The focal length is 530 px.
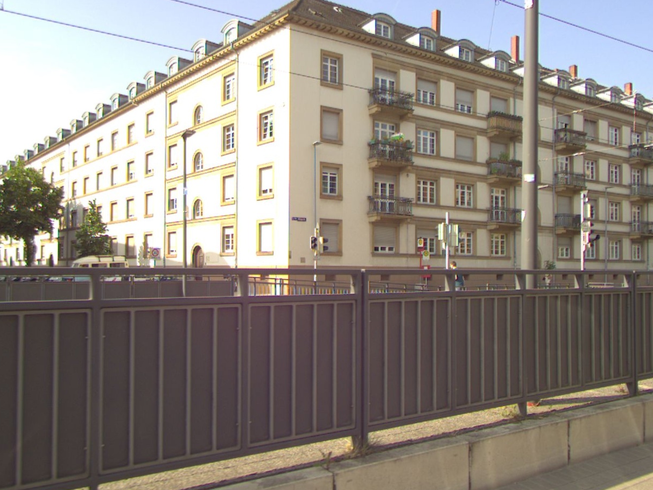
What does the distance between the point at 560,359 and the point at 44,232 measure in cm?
6716

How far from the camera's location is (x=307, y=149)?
30499mm

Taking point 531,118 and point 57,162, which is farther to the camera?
point 57,162

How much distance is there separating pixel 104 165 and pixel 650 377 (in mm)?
49948

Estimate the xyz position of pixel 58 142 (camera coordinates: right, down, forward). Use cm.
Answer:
(-3059, -1128, 5738)

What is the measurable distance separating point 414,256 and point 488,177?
8785 millimetres

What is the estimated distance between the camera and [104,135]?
158ft

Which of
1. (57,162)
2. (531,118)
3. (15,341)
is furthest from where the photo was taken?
(57,162)

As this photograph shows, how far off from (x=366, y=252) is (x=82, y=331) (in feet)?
78.6

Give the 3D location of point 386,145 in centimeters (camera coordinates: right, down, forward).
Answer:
(367, -606, 3437)

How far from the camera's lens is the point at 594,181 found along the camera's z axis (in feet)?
157

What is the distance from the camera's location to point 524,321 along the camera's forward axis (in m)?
3.78

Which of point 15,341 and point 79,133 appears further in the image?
point 79,133

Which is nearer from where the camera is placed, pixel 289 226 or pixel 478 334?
pixel 478 334

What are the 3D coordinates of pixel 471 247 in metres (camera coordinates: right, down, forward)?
(9.93, 0.18, 38.66)

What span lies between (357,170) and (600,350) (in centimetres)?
2878

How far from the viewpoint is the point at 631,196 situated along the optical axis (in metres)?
51.4

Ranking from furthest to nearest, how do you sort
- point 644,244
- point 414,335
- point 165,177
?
point 644,244, point 165,177, point 414,335

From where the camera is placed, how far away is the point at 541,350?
3974mm

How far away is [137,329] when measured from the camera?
1083 centimetres

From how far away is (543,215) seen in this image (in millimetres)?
43652

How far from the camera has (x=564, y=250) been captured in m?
45.6

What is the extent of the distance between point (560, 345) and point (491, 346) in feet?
2.49
